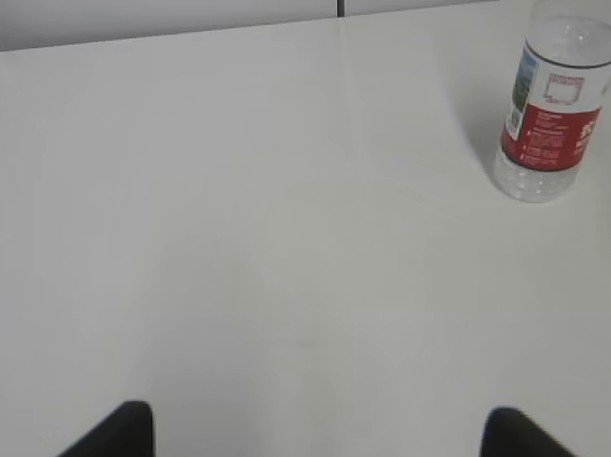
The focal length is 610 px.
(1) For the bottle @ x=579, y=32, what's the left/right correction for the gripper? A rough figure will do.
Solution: right: 163 mm
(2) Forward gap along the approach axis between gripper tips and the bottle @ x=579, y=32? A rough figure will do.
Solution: about 311 mm
